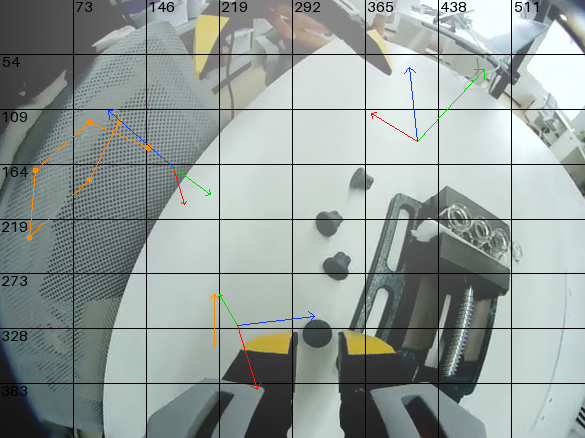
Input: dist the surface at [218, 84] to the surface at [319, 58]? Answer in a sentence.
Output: The distance separating the surface at [218, 84] and the surface at [319, 58] is roughly 59.5 inches.
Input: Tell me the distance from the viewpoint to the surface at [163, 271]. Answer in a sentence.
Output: Measured from the camera, the surface at [163, 271] is 5.7 inches away.
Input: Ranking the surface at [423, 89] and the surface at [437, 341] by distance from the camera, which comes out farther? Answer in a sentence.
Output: Of the two, the surface at [423, 89] and the surface at [437, 341], the farther is the surface at [423, 89].
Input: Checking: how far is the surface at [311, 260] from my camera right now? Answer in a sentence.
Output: In camera coordinates, the surface at [311, 260] has a depth of 5.8 inches.
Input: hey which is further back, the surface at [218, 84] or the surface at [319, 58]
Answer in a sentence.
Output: As for the surface at [218, 84] and the surface at [319, 58], the farther away is the surface at [218, 84].
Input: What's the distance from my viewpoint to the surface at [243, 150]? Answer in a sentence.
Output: The z-distance from the camera to the surface at [243, 150] is 7.5 inches.
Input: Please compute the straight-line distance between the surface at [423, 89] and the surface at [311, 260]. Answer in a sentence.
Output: Going straight from the surface at [423, 89] to the surface at [311, 260] covers 12.8 inches.
